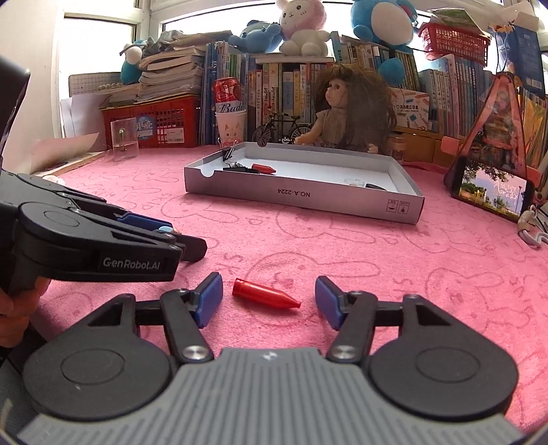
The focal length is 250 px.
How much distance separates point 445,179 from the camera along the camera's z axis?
398 millimetres

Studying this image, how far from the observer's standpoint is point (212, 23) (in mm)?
732

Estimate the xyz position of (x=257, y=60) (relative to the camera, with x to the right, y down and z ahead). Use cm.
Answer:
(-3.5, -41.8, 58.6)

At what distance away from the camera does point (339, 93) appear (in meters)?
0.479

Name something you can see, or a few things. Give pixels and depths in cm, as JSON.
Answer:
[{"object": "red crayon", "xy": [265, 293], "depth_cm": 15.8}]

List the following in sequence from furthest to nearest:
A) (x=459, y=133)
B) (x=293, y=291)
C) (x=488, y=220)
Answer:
(x=459, y=133), (x=488, y=220), (x=293, y=291)

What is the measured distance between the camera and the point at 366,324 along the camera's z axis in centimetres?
7.1

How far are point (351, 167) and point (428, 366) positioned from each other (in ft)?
1.534

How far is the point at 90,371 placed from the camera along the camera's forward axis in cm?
4.0

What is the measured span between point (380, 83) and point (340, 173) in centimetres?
21.7

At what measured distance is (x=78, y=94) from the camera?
586 millimetres

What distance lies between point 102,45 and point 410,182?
1.049 metres

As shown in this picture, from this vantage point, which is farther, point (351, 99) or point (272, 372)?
point (351, 99)

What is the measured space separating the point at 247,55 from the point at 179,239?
61.2 cm

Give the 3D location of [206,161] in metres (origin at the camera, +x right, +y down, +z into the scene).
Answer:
(-0.100, -0.088, 0.379)

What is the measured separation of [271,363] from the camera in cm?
5.3

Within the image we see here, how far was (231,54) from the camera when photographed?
0.589 metres

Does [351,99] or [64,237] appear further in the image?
[351,99]
